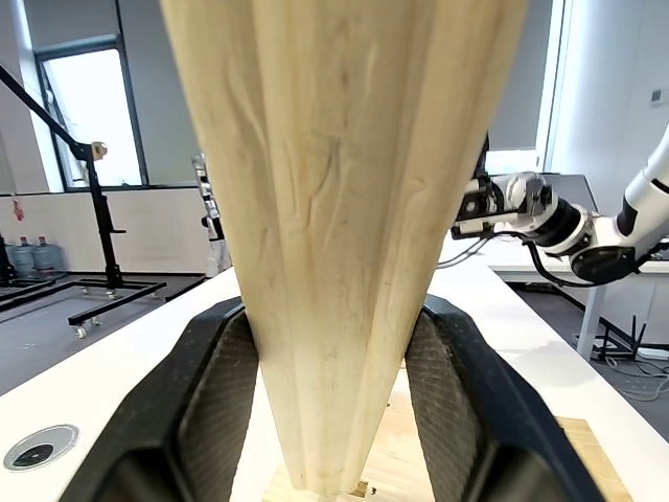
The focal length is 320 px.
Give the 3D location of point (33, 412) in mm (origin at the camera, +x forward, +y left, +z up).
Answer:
(347, 334, -154)

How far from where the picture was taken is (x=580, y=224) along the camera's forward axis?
373 millimetres

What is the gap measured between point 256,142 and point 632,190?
456 mm

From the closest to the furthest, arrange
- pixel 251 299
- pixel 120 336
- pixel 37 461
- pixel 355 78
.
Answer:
pixel 355 78 < pixel 251 299 < pixel 37 461 < pixel 120 336

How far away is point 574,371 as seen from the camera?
0.39m

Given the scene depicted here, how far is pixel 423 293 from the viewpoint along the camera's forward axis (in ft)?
0.23

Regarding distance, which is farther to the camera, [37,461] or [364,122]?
[37,461]

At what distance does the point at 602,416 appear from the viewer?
316 millimetres

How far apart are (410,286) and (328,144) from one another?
3.4cm

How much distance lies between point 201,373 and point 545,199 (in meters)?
0.39

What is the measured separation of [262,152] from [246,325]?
0.05 metres

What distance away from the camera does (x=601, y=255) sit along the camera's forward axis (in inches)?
14.95

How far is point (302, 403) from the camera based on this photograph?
0.10 meters

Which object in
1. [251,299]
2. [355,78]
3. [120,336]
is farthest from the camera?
[120,336]

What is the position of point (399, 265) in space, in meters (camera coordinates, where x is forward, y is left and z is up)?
(0.064, -0.013, 0.002)

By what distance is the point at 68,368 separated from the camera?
1.415ft

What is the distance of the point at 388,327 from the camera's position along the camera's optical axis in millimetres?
75

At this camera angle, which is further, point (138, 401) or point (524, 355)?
point (524, 355)

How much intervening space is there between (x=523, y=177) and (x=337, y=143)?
1.170 ft

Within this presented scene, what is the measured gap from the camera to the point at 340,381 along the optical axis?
0.294 ft

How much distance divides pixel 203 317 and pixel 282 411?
4.7cm

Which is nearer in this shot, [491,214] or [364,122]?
[364,122]

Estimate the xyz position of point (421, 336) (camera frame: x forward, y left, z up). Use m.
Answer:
(0.079, -0.022, -0.015)
